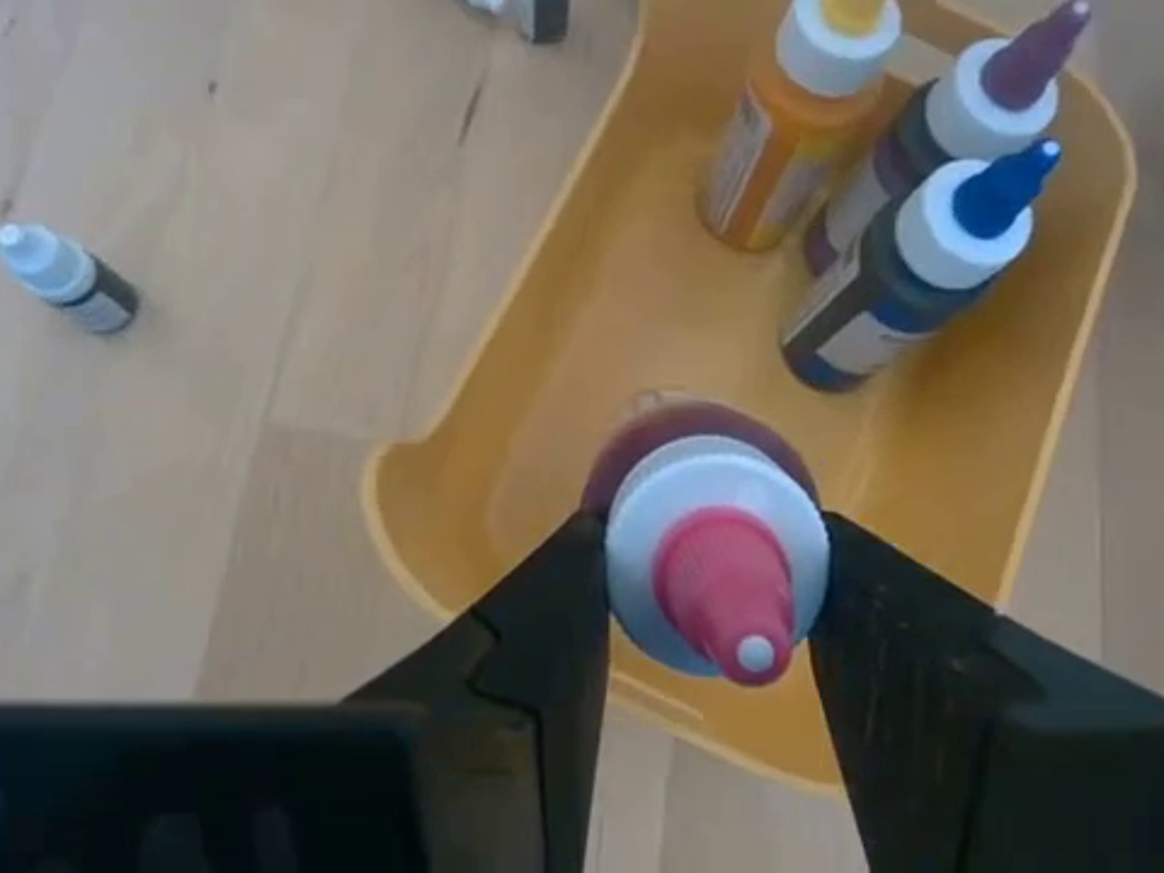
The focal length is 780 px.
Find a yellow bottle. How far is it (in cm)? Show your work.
Pixel: (811, 88)
Edge pixels: (745, 89), (850, 145)
Apparent span = √((850 - 745)² + (145 - 89)²) = 119 px
Actual span ≈ 3.4 cm
Distance from the camera = focal length · actual span / apparent span = 780 · 3.4 / 119 = 22.3 cm
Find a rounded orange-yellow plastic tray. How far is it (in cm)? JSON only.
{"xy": [643, 311], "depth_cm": 26.9}
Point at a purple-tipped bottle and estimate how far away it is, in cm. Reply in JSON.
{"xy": [983, 110], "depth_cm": 18.8}
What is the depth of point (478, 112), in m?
0.283
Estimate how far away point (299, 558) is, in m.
0.238
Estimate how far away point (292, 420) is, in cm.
24.8
